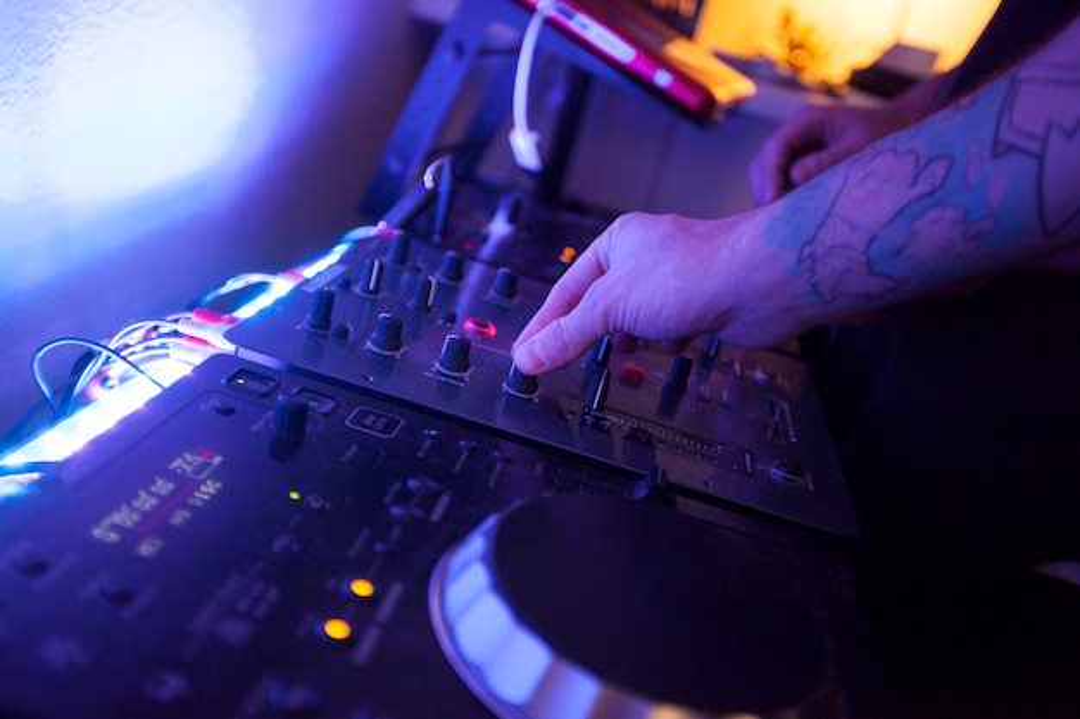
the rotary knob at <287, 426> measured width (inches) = 0.5
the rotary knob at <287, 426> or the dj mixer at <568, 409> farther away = dj mixer
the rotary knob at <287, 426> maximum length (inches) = 1.0
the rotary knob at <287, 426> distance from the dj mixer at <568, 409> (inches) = 5.4
